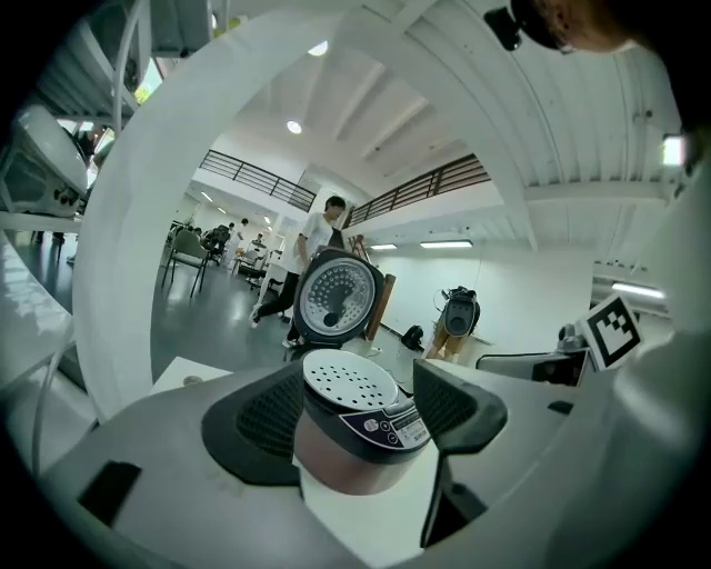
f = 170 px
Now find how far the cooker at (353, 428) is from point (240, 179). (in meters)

I'd say 6.48 meters.

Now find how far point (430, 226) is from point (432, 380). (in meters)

I'd say 3.43 meters.

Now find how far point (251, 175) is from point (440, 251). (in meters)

I'd say 6.06 meters.

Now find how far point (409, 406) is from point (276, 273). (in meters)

I'd say 2.49 meters.

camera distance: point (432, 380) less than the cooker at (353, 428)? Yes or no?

Yes

